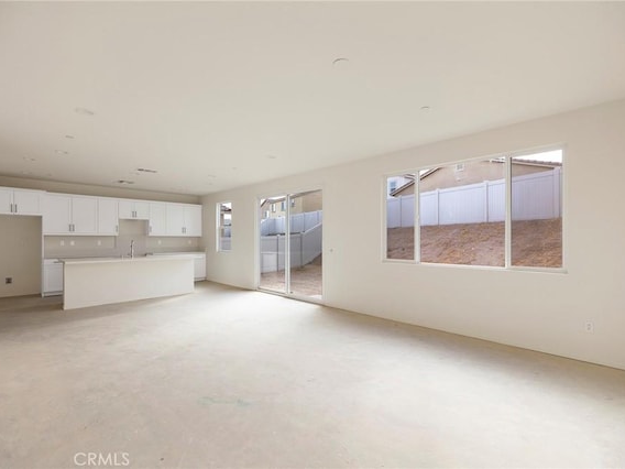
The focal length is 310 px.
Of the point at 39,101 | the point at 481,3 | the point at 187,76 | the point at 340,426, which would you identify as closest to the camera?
the point at 481,3

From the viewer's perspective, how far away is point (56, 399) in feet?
8.12

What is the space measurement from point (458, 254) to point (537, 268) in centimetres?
93

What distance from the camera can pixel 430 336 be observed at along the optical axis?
4044 mm

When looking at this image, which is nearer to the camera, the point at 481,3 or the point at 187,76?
the point at 481,3

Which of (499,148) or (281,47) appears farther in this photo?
(499,148)

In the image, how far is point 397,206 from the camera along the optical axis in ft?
16.2

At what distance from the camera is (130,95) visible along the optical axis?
292cm

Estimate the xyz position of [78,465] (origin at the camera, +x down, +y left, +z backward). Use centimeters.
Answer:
(132, 134, -178)

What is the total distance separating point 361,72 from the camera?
8.22 feet

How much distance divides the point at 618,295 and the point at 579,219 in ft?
2.66

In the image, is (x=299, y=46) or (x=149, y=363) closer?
(x=299, y=46)

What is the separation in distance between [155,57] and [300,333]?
3.42 m

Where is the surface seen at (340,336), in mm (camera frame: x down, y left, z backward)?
(1334, -369, -4053)

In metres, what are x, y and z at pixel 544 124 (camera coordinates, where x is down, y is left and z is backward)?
(-1.23, -2.60, -3.46)

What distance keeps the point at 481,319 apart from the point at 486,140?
7.44 feet

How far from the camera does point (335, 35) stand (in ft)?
6.74

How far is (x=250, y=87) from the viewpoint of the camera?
2.77m

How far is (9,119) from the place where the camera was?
3.48 m

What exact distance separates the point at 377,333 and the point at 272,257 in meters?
3.91

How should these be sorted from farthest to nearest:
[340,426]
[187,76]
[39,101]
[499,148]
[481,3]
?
1. [499,148]
2. [39,101]
3. [187,76]
4. [340,426]
5. [481,3]

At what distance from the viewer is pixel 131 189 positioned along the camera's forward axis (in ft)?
27.6

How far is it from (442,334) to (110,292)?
5998 mm
